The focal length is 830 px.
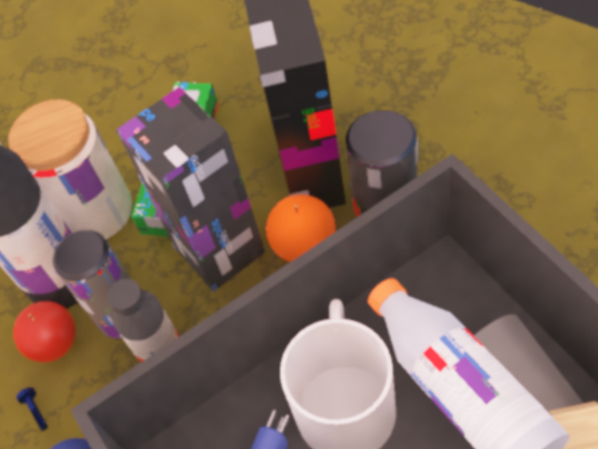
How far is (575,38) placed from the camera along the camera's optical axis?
971mm

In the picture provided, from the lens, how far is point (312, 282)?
0.751m

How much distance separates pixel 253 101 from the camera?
0.984 m

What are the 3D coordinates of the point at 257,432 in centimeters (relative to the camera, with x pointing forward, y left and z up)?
(76.7, 3.9, -19.1)

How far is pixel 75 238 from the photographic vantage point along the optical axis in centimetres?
74.8

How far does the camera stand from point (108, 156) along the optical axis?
2.789ft

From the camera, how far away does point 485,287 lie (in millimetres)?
817

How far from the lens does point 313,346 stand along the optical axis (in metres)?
0.733

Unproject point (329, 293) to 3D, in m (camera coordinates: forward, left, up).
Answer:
(0.787, -0.029, -0.065)

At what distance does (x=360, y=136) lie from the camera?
78.3cm

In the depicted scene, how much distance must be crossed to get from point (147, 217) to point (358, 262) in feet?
0.777

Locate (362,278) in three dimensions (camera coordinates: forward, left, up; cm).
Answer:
(80.6, -6.0, -5.2)

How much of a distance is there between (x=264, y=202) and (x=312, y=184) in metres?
0.078

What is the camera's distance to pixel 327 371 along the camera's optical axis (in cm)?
78.6
